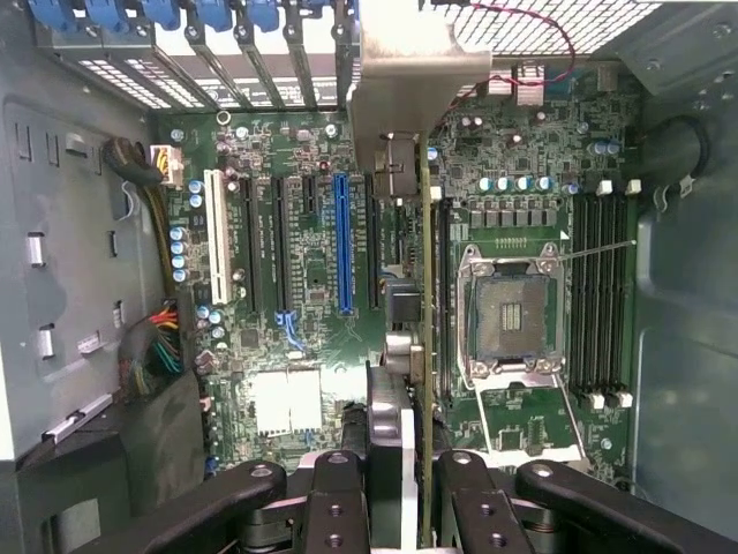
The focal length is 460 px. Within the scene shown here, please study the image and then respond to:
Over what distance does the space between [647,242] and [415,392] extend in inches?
10.25

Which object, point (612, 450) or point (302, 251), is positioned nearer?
point (302, 251)

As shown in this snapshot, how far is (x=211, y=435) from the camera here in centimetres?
31.7

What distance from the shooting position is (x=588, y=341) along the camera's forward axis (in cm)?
31.8

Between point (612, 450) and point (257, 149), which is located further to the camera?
point (612, 450)

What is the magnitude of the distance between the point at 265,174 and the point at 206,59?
0.098m

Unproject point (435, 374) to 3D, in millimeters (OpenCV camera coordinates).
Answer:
(47, 64, 316)

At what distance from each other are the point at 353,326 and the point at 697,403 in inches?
8.47

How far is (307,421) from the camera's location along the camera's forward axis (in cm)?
31.5

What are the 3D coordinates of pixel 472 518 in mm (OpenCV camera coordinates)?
(18, 42, 80)

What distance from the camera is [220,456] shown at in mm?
319

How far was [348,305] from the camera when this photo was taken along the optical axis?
0.303 meters

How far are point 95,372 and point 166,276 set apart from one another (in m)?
0.094

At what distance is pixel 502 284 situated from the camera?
0.313m

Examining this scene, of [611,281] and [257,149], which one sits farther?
[611,281]

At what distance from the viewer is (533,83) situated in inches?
10.69

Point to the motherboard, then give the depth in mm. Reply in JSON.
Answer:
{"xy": [288, 231], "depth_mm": 303}

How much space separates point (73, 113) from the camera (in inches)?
8.25
